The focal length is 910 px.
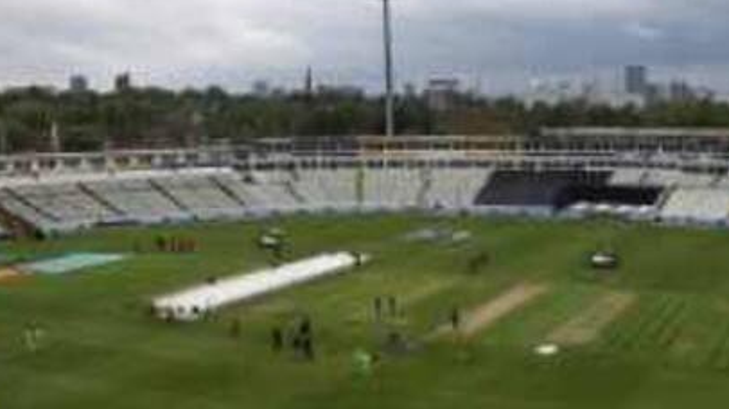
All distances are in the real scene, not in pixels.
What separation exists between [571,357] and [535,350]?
53.8 inches

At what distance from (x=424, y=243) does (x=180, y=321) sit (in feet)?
79.1

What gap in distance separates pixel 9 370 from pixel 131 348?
4.03 metres

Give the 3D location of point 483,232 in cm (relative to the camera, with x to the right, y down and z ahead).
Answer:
(836, 194, 6278)

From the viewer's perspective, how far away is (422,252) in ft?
176

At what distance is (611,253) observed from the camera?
49.8 metres

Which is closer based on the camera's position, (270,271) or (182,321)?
(182,321)

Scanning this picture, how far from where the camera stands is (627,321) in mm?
34828

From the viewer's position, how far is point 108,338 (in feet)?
111

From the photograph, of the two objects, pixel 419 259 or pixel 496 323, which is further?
pixel 419 259

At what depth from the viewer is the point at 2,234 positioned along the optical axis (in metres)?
64.5

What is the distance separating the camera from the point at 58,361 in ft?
101

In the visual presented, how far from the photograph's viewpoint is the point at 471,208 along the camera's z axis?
76687 millimetres

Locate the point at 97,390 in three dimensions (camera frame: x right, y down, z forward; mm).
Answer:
(-7745, 5436, 27344)

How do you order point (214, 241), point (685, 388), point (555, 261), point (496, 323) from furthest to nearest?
point (214, 241), point (555, 261), point (496, 323), point (685, 388)

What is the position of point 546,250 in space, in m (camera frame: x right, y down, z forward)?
(10.92, 2.74, 53.78)

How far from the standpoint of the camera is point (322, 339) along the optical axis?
32.9 meters

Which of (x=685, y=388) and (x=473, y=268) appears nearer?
(x=685, y=388)

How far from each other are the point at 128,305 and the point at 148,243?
2084 cm

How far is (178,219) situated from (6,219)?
1244cm

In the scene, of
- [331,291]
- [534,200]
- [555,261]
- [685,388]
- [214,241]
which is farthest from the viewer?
[534,200]

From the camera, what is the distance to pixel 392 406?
82.4ft

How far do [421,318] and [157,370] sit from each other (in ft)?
36.4
